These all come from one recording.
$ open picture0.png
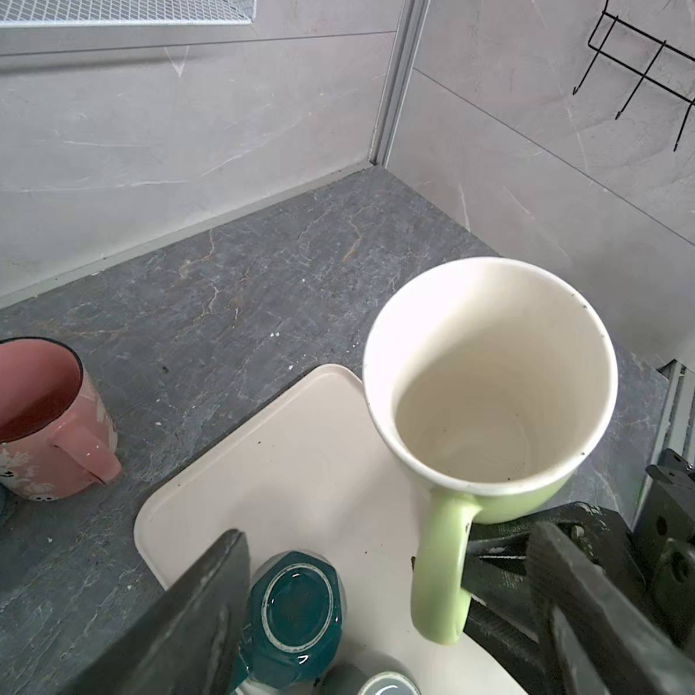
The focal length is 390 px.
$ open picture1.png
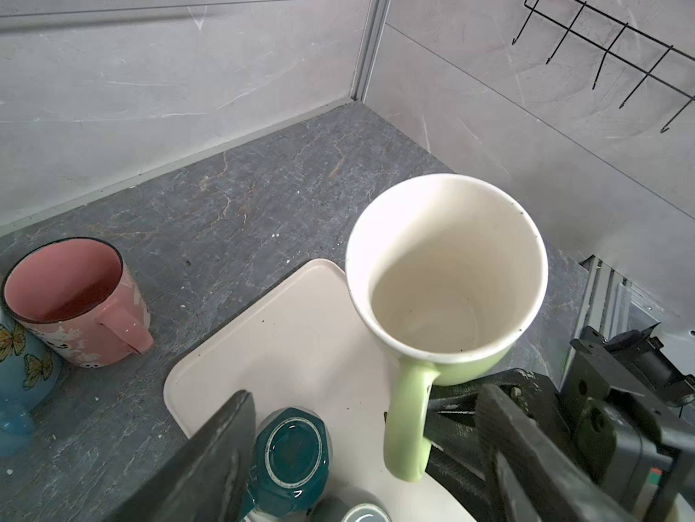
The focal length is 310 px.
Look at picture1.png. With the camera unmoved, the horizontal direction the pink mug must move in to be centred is right.
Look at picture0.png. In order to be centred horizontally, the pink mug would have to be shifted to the right.
